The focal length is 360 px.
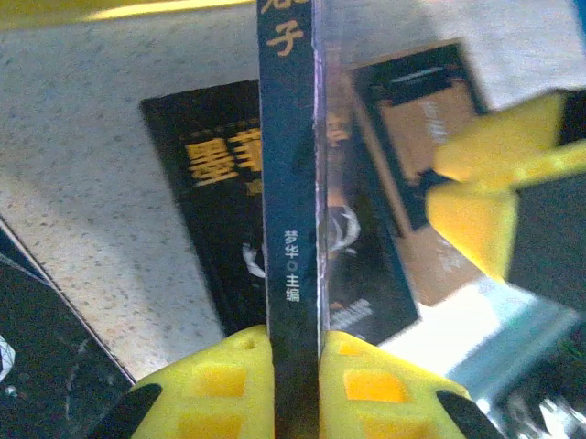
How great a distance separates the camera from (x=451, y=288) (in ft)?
0.986

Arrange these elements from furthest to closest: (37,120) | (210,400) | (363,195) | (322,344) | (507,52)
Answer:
(507,52), (363,195), (37,120), (322,344), (210,400)

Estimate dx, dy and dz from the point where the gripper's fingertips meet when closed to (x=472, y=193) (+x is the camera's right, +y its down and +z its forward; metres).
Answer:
(0.065, -0.044, 0.038)

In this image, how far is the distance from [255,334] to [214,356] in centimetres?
1.3

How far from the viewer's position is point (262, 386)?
0.064 meters

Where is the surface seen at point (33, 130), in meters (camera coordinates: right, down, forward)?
(-0.146, -0.050, 0.198)

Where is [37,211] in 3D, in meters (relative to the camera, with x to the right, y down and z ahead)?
(-0.141, -0.004, 0.195)

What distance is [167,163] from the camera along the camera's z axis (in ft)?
0.706

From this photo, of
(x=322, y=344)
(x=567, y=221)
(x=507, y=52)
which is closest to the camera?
(x=322, y=344)

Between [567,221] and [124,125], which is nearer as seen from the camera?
[567,221]

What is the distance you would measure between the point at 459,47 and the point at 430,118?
0.086 m

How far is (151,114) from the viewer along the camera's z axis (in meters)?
0.217

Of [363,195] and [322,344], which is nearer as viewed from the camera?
[322,344]

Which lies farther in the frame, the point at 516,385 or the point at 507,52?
the point at 507,52

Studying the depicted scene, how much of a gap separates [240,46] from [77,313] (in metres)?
0.205

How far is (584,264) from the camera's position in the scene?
0.367ft

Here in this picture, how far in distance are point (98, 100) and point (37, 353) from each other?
0.144 metres

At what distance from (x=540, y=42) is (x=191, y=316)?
19.31 inches

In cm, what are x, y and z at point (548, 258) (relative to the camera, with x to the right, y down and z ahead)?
(8.4, 1.3, 11.6)

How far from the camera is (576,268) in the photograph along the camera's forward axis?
11.3 centimetres

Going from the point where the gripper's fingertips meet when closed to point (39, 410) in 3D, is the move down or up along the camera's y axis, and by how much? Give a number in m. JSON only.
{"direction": "down", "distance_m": 0.060}

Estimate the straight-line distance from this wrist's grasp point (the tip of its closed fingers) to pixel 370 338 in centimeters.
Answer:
17.8

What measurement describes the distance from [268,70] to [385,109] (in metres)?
0.237

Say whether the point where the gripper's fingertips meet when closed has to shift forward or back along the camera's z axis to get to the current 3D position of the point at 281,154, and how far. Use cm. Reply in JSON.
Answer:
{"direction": "back", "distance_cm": 1.7}

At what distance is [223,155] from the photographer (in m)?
0.227

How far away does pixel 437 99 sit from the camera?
1.029ft

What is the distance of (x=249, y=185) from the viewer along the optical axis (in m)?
0.232
